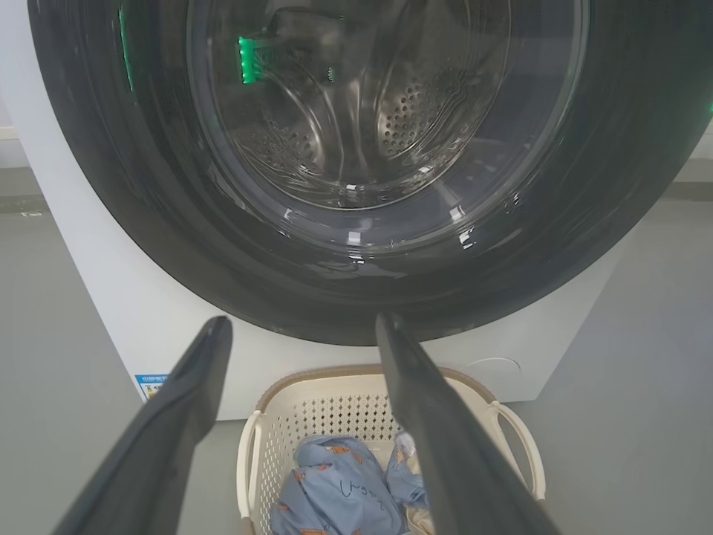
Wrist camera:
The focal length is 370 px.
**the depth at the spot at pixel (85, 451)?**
The depth is 18.5 in.

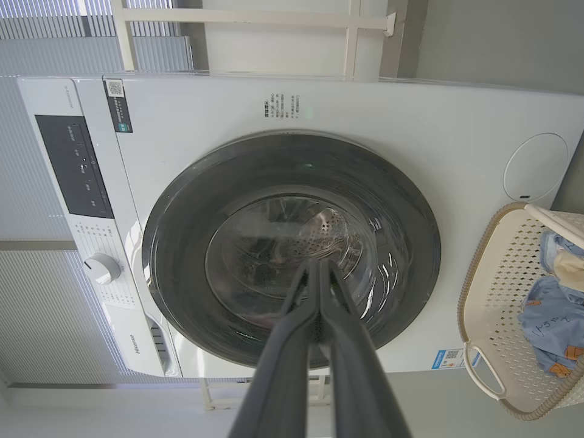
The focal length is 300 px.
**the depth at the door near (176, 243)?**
The depth is 17.6 in.

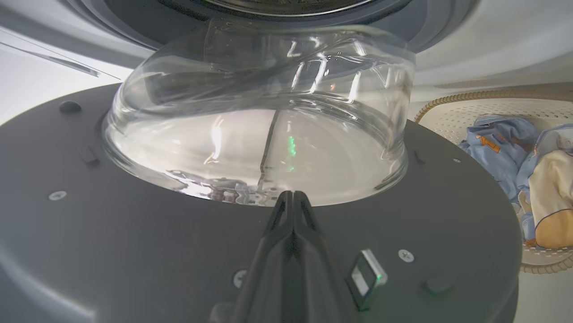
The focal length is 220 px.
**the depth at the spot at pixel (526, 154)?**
The depth is 13.3 in.

